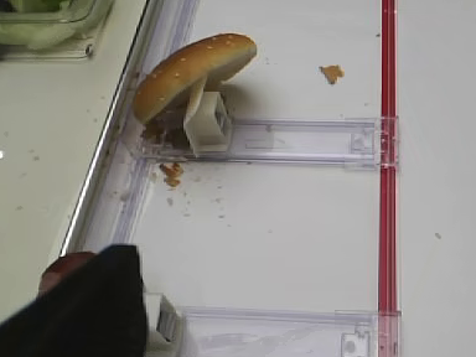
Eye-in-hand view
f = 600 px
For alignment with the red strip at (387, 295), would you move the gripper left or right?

Right.

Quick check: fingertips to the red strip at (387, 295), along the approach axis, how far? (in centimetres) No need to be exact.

About 19 centimetres.

